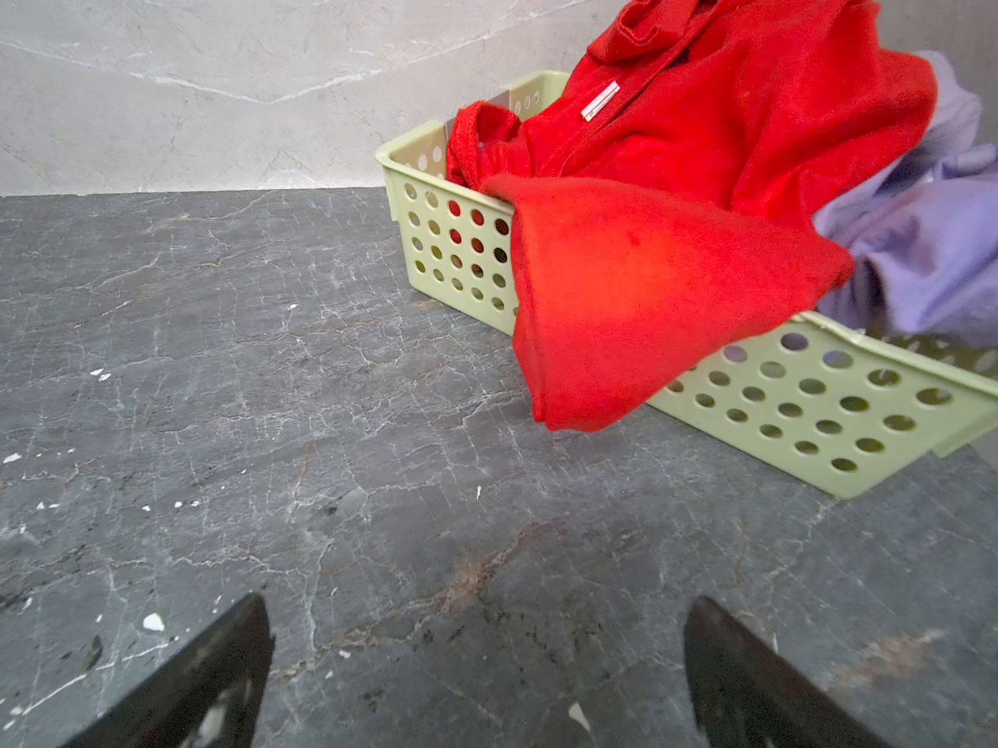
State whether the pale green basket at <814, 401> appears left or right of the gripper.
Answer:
right
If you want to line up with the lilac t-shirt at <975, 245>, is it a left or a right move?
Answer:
right
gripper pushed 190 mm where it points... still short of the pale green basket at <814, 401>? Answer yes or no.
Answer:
no
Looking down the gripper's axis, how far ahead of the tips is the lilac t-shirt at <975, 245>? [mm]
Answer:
86 mm
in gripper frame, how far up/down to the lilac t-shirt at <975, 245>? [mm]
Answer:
up 59 mm
